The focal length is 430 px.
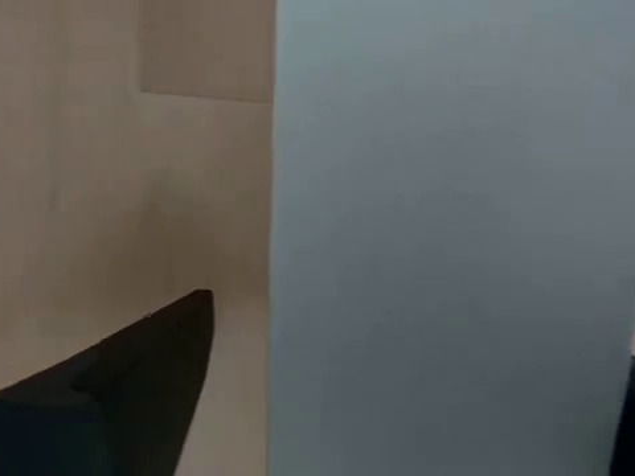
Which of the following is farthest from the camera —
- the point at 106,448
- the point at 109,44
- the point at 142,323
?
the point at 109,44

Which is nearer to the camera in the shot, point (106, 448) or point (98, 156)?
point (106, 448)

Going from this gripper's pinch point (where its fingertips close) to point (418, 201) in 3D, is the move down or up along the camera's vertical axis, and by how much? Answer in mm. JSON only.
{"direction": "up", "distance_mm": 24}

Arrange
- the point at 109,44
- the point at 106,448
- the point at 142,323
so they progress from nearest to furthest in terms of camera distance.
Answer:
the point at 106,448 → the point at 142,323 → the point at 109,44

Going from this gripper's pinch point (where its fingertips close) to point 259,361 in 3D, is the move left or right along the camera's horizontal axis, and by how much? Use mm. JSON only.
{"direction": "left", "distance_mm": 24}

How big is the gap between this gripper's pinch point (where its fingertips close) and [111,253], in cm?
7.0

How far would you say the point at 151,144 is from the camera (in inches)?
4.82

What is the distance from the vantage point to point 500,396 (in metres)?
0.068

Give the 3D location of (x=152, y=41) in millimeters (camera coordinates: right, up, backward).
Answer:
(-47, 56, -121)

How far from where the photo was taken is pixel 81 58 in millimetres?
119

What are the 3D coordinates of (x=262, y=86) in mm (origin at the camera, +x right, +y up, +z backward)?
(-16, 44, -124)

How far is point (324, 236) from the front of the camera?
0.064 m

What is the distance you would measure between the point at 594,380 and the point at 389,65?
0.055 metres

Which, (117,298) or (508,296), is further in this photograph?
(117,298)

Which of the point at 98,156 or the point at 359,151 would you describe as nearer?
the point at 359,151

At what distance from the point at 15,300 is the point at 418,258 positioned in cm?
11.8

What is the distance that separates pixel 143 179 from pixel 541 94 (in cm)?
10.3

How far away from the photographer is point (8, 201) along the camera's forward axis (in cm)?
11.9

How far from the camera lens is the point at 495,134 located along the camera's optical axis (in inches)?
2.35

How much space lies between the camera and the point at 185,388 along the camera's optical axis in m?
0.087

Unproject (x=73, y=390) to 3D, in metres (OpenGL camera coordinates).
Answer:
(-0.034, -0.022, -0.059)

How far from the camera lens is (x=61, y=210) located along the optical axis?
4.76 inches

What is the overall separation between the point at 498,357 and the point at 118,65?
0.397 ft

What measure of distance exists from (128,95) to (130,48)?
0.044ft

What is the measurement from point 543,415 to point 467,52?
0.182 feet

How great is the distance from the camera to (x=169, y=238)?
0.124m

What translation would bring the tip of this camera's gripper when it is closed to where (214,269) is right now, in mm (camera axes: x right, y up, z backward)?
(-37, 10, -17)
